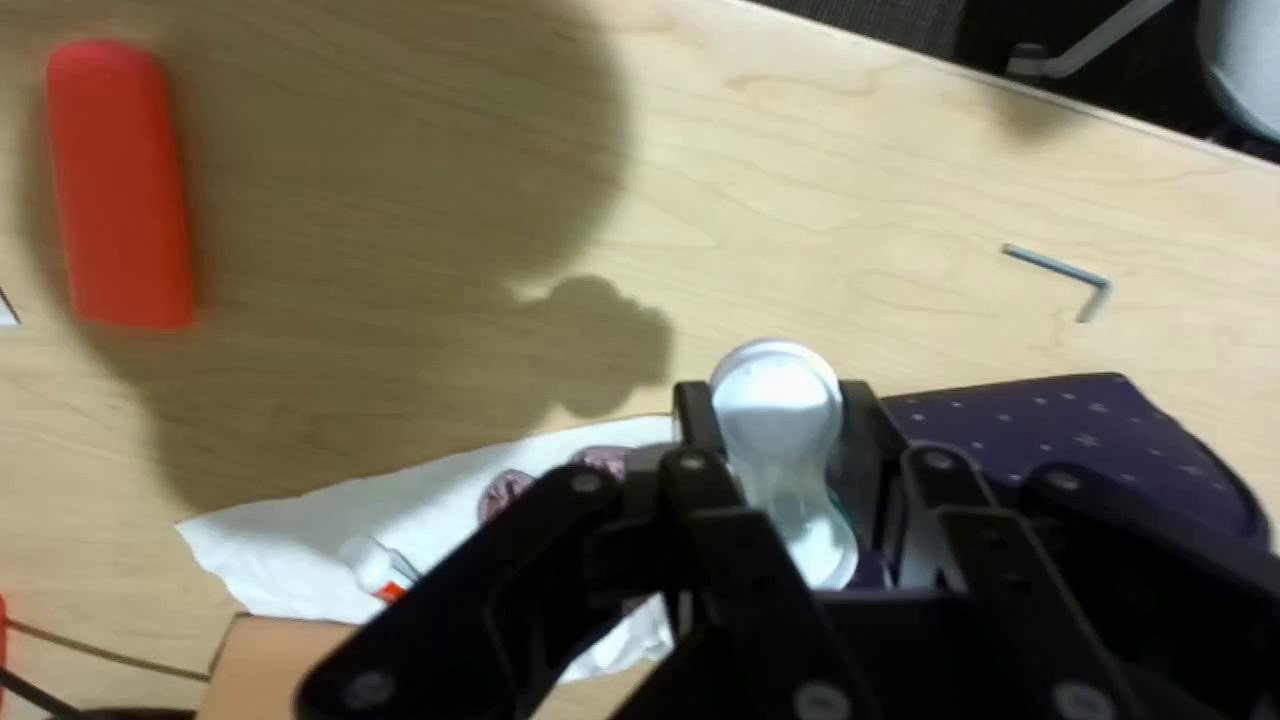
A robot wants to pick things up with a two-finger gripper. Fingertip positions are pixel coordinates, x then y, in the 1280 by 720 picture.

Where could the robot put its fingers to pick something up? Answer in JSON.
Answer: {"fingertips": [[42, 172], [216, 201]]}

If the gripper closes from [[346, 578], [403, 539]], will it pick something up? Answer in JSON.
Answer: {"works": true}

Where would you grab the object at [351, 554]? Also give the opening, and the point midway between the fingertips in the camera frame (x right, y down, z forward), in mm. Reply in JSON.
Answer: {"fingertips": [[342, 580], [407, 537]], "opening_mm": 48, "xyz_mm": [-141, 103, 384]}

